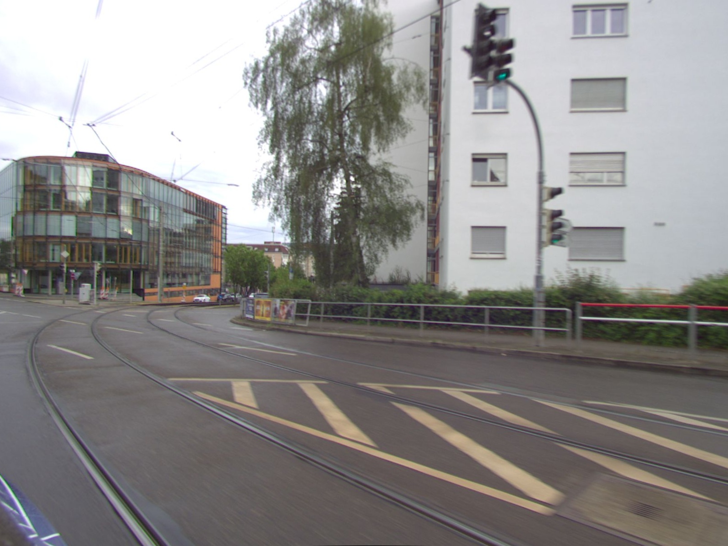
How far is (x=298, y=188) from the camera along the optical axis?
21.6 metres

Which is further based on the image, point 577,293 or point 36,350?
point 577,293

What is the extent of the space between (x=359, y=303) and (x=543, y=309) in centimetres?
701

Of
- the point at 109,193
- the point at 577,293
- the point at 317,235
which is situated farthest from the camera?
the point at 109,193

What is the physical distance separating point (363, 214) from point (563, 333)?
416 inches

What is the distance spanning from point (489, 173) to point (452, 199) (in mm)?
1772

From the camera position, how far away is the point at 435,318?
15.2 meters

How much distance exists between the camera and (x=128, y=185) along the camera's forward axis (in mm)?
62524

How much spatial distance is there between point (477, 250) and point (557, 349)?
26.8 ft

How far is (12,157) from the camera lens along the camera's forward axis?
15647 mm

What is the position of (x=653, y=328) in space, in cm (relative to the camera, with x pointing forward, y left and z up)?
(1060, -685, -127)

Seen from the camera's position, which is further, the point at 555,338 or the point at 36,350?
the point at 555,338

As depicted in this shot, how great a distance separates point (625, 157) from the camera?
55.2 feet

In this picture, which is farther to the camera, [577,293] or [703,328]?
[577,293]

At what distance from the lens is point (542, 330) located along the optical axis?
12728mm

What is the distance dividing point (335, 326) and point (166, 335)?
17.1 ft

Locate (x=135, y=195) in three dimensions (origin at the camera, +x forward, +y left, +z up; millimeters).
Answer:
(63456, 31571, 10436)

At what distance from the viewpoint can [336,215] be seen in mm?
21784

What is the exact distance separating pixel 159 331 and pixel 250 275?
4000cm

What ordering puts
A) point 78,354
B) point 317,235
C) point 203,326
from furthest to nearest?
1. point 317,235
2. point 203,326
3. point 78,354

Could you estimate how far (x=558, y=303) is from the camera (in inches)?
493

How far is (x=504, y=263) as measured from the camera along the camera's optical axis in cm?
1724

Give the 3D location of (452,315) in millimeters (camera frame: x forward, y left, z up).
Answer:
(14511, -2845, -1318)
